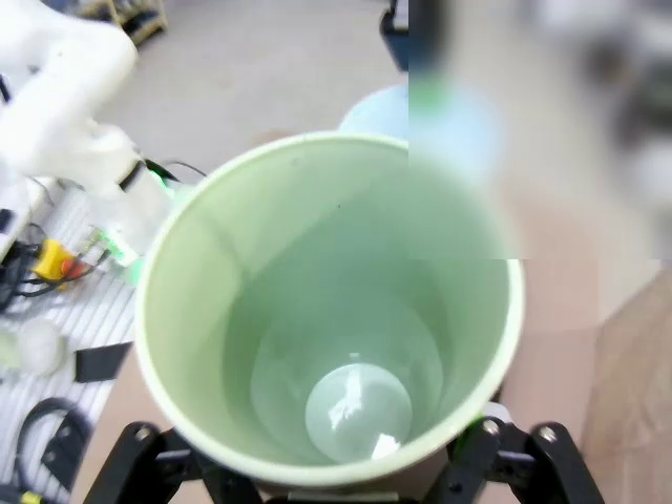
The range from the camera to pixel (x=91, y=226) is 0.6 m.
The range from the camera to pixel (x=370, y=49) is 2.3 m.
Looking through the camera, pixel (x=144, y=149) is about 1.8 m away.
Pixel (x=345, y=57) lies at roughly 2.2 m from the camera.
